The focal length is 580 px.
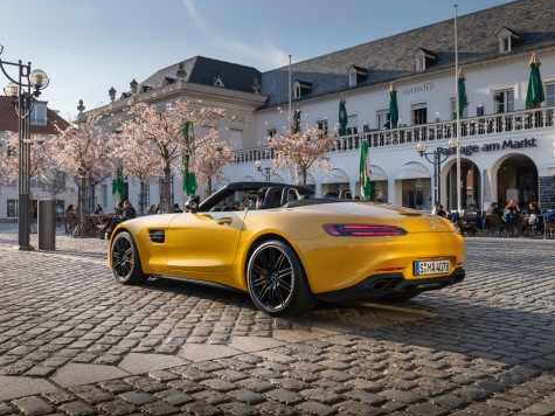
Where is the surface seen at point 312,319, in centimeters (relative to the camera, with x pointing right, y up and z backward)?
(33, -105, -553)

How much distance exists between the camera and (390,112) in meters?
32.6

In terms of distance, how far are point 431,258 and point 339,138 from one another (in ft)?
97.2

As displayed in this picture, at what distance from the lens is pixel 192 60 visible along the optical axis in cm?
4743

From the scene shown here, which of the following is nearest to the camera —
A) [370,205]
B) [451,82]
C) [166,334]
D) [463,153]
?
[166,334]

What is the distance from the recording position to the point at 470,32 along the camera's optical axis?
121 ft

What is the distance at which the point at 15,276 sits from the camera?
8881 millimetres

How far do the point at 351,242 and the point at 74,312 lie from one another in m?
2.86

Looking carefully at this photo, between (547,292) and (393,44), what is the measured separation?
36286 millimetres

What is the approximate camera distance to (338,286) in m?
5.15

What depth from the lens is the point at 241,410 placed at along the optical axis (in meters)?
3.02

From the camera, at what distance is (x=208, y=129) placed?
44544 mm

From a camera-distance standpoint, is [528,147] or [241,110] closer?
[528,147]

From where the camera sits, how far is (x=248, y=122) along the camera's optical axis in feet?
156

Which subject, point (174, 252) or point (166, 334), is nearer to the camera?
point (166, 334)

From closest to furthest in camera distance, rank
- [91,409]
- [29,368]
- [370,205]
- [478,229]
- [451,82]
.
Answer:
[91,409] < [29,368] < [370,205] < [478,229] < [451,82]

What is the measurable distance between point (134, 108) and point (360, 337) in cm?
2504

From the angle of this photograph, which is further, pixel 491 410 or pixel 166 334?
pixel 166 334

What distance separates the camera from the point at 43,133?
5953 centimetres

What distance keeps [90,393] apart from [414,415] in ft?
5.78

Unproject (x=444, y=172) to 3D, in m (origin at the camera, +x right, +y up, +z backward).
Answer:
(8.45, 1.82, -30.30)

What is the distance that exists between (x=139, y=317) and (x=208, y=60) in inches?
1759

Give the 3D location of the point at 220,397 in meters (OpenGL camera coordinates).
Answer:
(-0.32, -1.05, -3.21)
